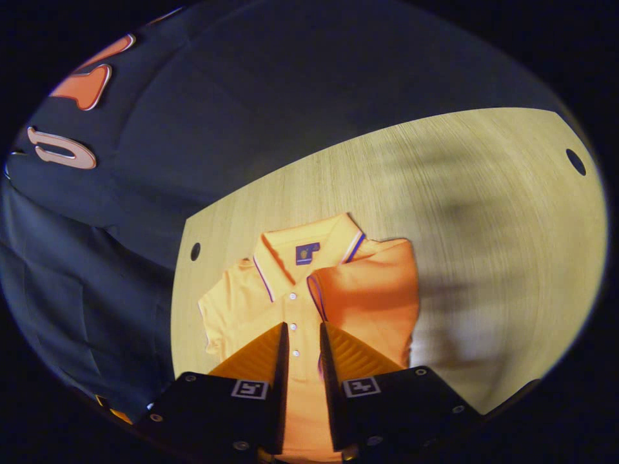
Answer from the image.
Depth comparison of the spot at (460, 290) and the spot at (248, 294): the farther is the spot at (248, 294).
Straight-line distance, the spot at (371, 150) to the spot at (460, 290): 24 centimeters.
The picture puts the spot at (195, 230) at a depth of 51 centimeters.
The camera depth at the spot at (175, 124) is 22 centimeters.
Between the spot at (145, 321) and the spot at (195, 230), the distance is 80 centimeters.
Between the spot at (145, 321) and the spot at (371, 150), the one closer to the camera is the spot at (371, 150).
The spot at (395, 382) sits 6 centimeters from the camera.
